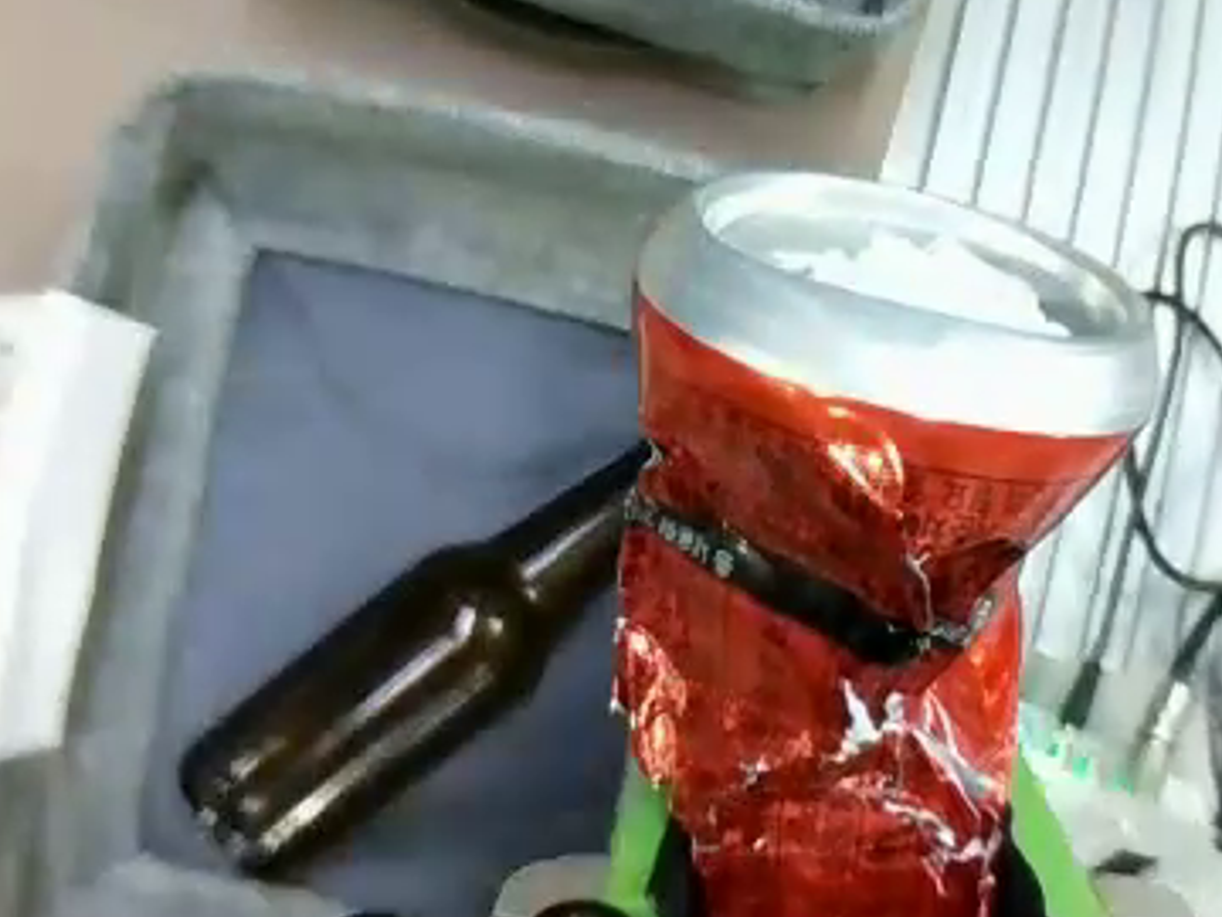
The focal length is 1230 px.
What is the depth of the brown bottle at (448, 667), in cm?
37.7
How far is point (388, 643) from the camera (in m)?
0.36
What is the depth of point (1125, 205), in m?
0.64
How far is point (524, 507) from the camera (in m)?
0.41
